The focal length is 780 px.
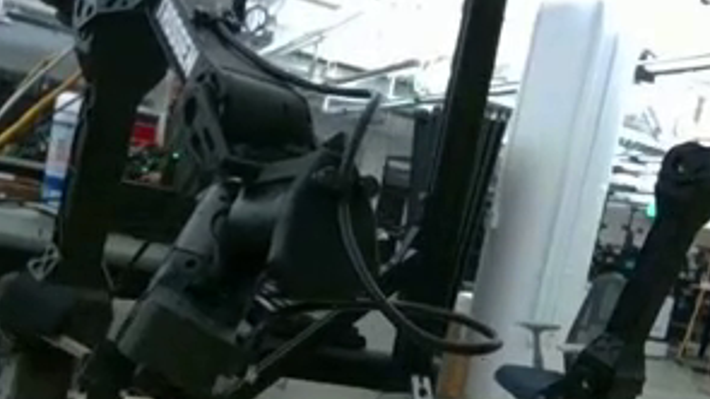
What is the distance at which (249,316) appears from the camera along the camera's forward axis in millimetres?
415

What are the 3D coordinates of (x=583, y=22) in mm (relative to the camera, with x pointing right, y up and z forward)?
(1000, 763, 3527)

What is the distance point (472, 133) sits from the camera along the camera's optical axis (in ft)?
2.589

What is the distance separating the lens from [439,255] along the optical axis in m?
0.785

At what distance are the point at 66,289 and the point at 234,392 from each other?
0.288 metres

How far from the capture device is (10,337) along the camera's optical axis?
2.271 feet

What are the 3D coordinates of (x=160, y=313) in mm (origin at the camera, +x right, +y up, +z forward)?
(-101, -60, 400)

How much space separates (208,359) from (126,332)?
0.045m

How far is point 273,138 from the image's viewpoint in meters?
0.424

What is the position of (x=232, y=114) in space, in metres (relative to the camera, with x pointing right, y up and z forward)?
(-0.065, 0.044, 0.419)

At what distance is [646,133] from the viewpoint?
477.5 cm

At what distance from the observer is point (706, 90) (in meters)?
4.747

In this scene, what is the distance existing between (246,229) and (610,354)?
0.586 m

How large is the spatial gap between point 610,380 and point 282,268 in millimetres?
598

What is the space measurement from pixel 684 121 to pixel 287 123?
15.798ft

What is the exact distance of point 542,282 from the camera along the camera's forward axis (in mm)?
3457

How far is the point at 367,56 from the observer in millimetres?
4875
